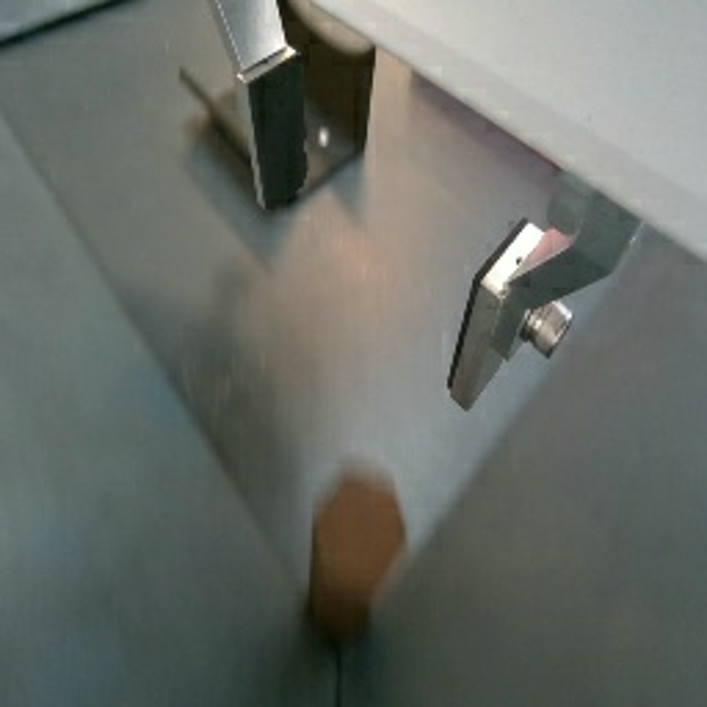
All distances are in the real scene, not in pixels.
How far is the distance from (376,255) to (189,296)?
14.0 centimetres

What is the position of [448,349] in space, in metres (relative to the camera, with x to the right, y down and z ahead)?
(0.072, -0.002, 0.303)

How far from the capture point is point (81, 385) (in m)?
0.215

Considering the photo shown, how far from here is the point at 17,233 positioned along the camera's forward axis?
26.3cm

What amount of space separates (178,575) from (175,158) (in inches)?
10.78

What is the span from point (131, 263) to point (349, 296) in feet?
0.522

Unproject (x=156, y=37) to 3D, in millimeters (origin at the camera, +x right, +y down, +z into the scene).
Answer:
(-192, -241, 433)

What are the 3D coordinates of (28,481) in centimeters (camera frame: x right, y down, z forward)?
(-12.4, 3.8, 16.7)

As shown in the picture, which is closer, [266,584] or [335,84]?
[266,584]

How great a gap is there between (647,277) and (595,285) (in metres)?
0.036

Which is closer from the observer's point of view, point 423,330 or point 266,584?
point 266,584

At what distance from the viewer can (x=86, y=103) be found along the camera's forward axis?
381mm

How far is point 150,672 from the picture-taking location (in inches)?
5.95

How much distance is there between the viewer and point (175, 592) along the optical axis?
17.6 centimetres

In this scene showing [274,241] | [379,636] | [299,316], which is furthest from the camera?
[274,241]

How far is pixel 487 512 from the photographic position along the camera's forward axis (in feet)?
0.745

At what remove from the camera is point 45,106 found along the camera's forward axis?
37.6 cm

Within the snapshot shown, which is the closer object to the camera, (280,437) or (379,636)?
(379,636)

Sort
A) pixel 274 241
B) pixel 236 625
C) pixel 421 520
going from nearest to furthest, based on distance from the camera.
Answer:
1. pixel 236 625
2. pixel 421 520
3. pixel 274 241

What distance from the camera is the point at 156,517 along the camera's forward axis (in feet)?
0.634

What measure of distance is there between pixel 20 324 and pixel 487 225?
32.3 centimetres

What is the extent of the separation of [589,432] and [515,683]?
4.56 inches

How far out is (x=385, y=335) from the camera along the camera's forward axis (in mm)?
303
